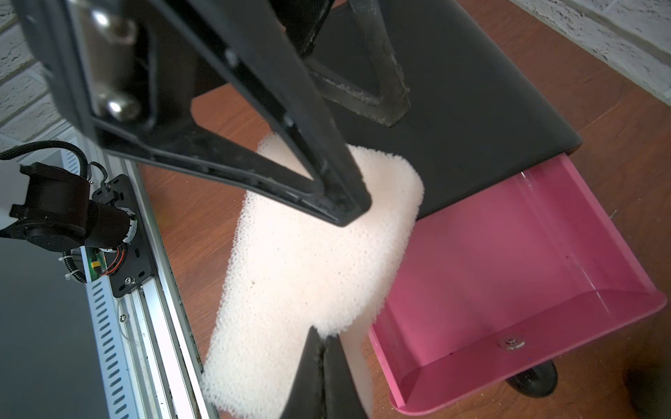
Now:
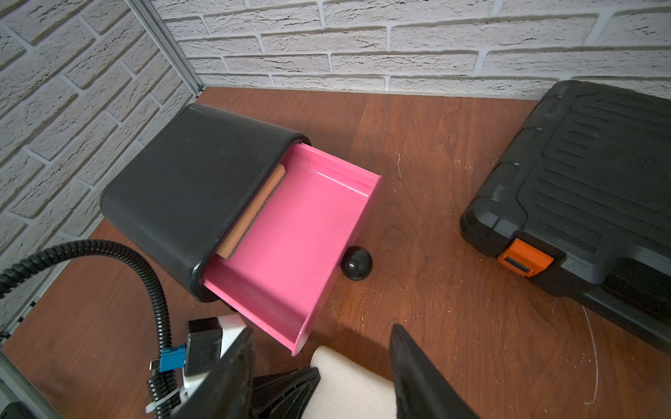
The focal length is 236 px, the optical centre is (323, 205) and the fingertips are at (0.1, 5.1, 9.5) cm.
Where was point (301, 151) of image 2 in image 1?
[552, 167]
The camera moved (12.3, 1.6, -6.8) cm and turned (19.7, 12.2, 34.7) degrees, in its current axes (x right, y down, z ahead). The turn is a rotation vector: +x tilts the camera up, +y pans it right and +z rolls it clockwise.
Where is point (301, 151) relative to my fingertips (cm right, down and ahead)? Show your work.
Same point in image 1: (552, 167)
Lens distortion: small
With the camera's turn undone = (552, 167) rotated by (-19.7, -12.2, -34.7) degrees = (434, 158)
Shift in x = 434 - 301 = 133 px
Pixels from centre = 434 - 323 = 111 px
Depth = (focal length * move right - pixels from centre * move ahead) / shift = (236 * 12.3 - 111 * (-6.8)) / 133 = (2902.8 - (-754.8)) / 133 = 3657.6 / 133 = 27.5 cm
Right of the camera: about -2.6 cm
Down from the camera: about -5.9 cm
Offset = (right, down, depth) - fingertips = (-2.6, -5.9, 27.5) - (0.1, 5.1, 9.5) = (-2.7, -11.0, 18.0) cm
Is that point where the fingertips would close? no
